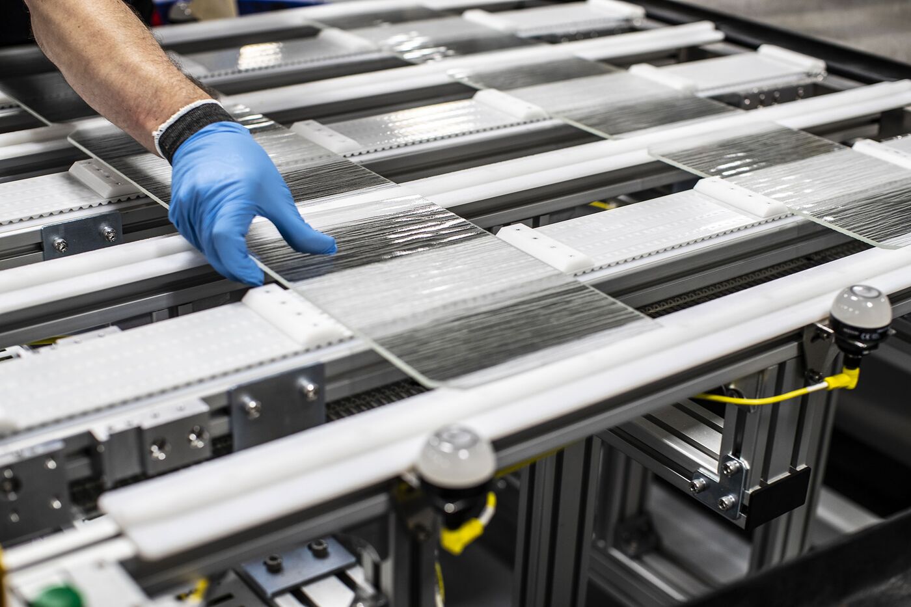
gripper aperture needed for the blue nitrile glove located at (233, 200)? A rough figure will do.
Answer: 0.1 m.
